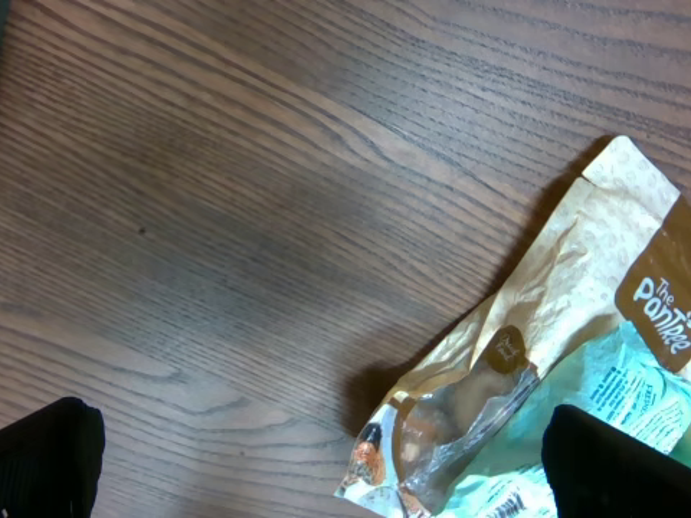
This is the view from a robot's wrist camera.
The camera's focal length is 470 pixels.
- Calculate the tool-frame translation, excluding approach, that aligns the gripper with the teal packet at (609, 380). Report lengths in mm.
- Right 126 millimeters; down 62 millimeters
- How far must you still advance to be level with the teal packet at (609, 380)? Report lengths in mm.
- 85 millimeters
